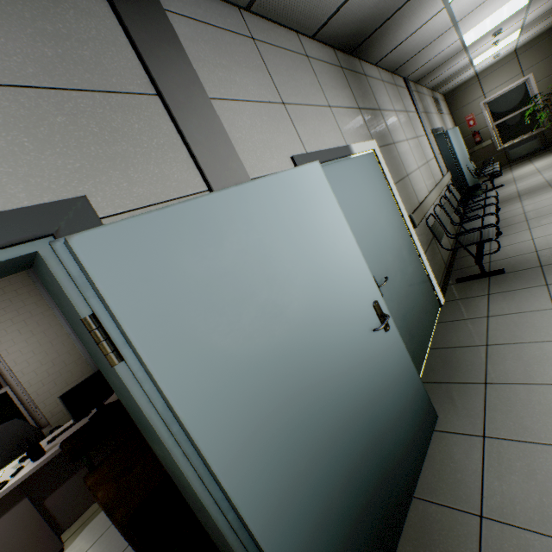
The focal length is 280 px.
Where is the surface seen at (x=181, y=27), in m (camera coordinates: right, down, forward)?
(-0.52, -1.38, 1.53)

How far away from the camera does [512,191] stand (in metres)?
6.71

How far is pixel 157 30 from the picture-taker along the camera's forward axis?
1.35 m

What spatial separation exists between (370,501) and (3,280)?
19.1 feet

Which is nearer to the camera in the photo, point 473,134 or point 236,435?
point 236,435

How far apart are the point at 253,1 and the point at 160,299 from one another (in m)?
2.31

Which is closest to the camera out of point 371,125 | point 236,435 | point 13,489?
point 236,435

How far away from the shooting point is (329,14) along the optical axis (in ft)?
8.25

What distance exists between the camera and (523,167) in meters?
8.52

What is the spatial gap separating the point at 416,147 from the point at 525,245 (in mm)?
2297

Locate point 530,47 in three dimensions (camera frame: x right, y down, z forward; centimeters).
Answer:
(768, -690, 831)

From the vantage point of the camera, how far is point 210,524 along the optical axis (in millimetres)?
1062

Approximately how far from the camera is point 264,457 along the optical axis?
3.53 feet

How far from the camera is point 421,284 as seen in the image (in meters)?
3.15

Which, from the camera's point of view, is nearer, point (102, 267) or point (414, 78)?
point (102, 267)

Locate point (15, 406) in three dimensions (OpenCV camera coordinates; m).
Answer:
(-4.03, 2.03, 4.28)

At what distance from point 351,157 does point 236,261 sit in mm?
2080

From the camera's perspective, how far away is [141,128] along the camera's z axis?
1199 millimetres

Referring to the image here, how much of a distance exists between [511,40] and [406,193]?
24.2ft

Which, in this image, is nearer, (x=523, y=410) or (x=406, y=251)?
(x=523, y=410)

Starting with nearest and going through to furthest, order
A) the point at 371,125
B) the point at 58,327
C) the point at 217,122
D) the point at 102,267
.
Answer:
the point at 102,267 → the point at 217,122 → the point at 371,125 → the point at 58,327

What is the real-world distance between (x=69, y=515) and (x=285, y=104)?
4342mm

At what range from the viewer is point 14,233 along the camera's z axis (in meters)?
0.80
